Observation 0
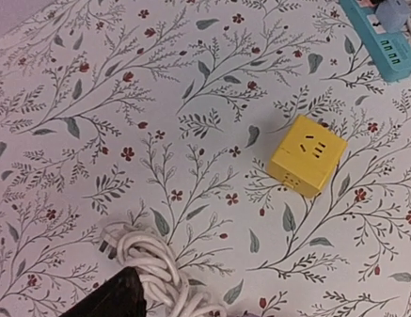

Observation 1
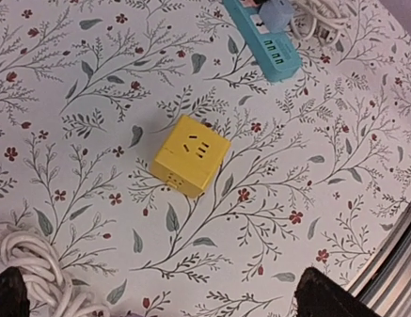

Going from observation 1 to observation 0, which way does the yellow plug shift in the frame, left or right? right
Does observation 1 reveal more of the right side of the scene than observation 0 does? yes
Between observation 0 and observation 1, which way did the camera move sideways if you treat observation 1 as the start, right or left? left
